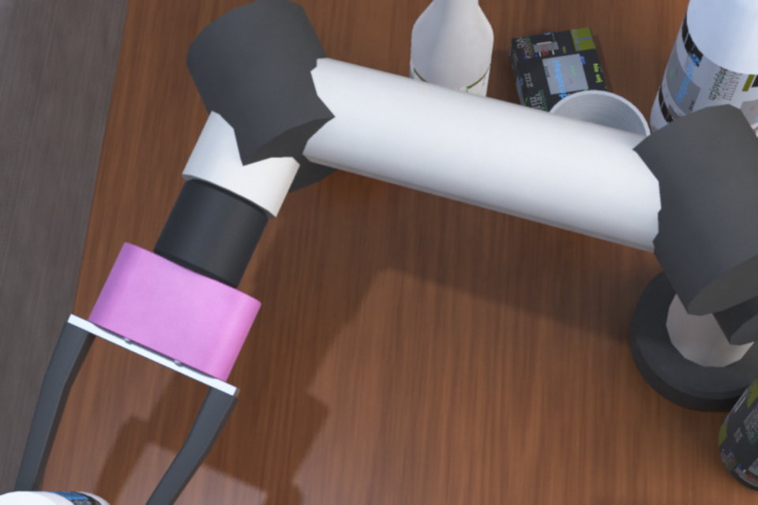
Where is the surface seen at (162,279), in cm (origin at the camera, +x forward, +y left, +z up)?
(91.1, 13.3, -1.7)

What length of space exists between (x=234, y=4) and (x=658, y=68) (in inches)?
14.23

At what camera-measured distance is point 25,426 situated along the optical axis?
166.7 cm

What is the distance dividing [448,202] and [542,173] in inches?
12.68

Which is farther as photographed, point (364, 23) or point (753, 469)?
point (364, 23)

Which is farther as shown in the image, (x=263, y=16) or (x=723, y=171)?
(x=263, y=16)

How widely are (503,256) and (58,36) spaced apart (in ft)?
2.383

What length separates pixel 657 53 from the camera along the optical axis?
124.4 centimetres

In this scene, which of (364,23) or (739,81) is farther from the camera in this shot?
(364,23)

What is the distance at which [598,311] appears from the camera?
3.775 feet

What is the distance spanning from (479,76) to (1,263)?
2.106 ft

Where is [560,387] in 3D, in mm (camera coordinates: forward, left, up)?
(1125, -138, -103)

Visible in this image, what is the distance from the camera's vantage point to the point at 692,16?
106.0 centimetres

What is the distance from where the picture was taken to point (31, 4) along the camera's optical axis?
61.13 inches

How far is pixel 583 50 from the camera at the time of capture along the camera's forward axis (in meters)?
1.214

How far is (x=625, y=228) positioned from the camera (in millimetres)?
864

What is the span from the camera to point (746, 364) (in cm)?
109.7
